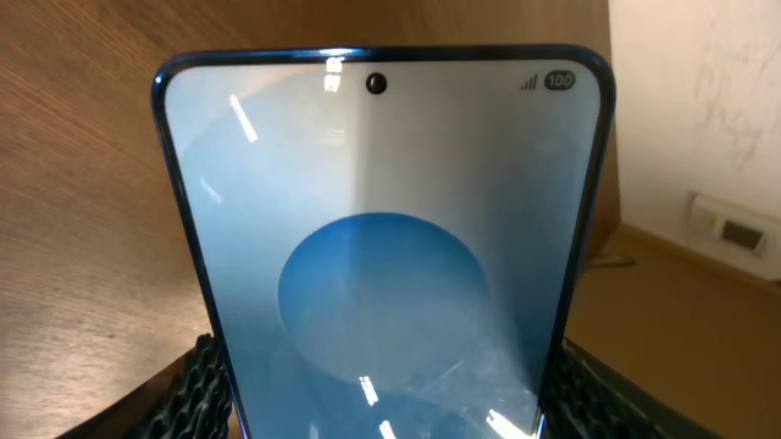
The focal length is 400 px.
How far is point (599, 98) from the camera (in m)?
0.065
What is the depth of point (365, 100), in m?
0.066
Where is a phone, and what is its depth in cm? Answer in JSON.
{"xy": [383, 170], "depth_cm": 7.1}
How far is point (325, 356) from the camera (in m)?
0.088
